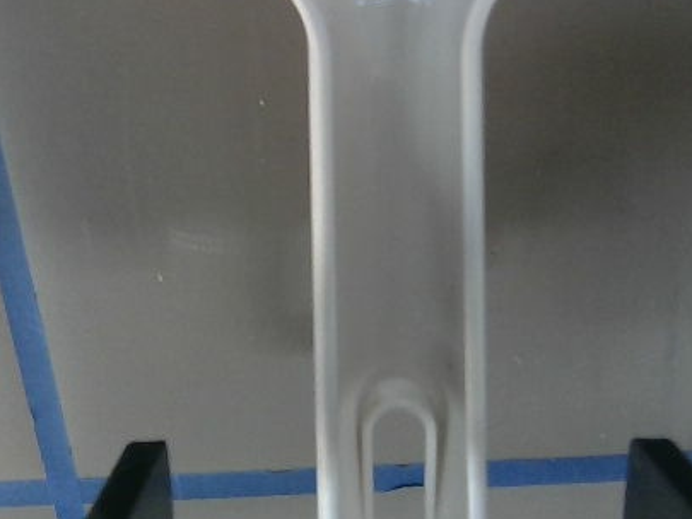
what is distance of point (x=106, y=130) to the camera
Answer: around 213 mm
Please compare point (x=650, y=58) and point (x=397, y=449) and say which is nearer to the camera.
Answer: point (x=650, y=58)
From where this photo was taken, how far away is point (x=212, y=314)?
Answer: around 230 mm
What is the distance between the camera and point (x=648, y=233)?
Answer: around 220 mm
Is point (x=175, y=128) less than 90 mm out from the lens?
Answer: no
So how far is point (x=175, y=128) from point (x=106, y=130)?
Answer: around 18 mm
